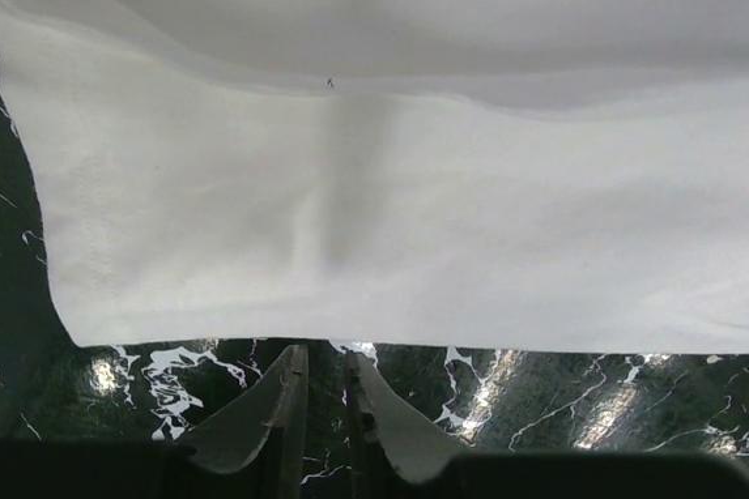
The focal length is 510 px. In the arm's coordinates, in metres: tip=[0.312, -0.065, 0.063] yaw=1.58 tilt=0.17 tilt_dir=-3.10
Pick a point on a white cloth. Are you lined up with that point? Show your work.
White cloth: pixel (459, 161)
Going straight down, the gripper lands at: (328, 272)
Offset right in the image ≈ 0.037 m
Offset up in the image ≈ 0.046 m
Image right, in the arm's axes = (cos(yaw), sin(yaw)) = (cos(1.58), sin(1.58)) = (-0.009, 1.000)
Image up, in the arm's axes = (-sin(yaw), cos(yaw)) = (-1.000, -0.009)
Move = offset right * image right + offset up * image up = 0.037 * (-0.009, 1.000) + 0.046 * (-1.000, -0.009) = (-0.046, 0.037) m
New position = tip + move = (0.312, -0.065) + (-0.046, 0.037) = (0.266, -0.028) m
Length of the move = sqrt((-0.046)^2 + 0.037^2) = 0.059 m
Lined up (within 0.02 m)? 0.059 >= 0.02, so no
